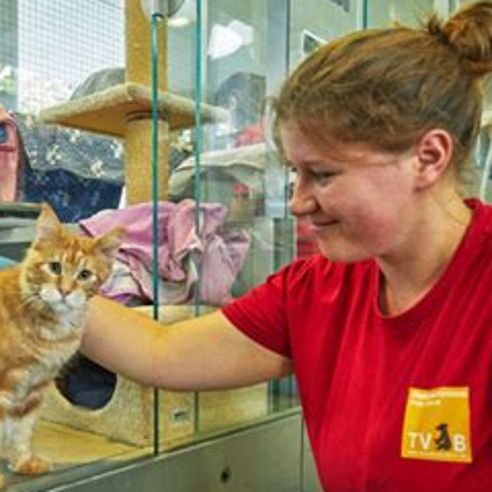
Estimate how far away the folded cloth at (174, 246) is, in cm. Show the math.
Opposite edges: (80, 228), (245, 231)
Actual size ≈ 32.7 cm
Size in the image = √((245 - 80)² + (231 - 228)²) = 165 px
Focal length ≈ 660 px
Depth = focal length · actual size / size in the image = 660 · 32.7 / 165 = 130.8 cm
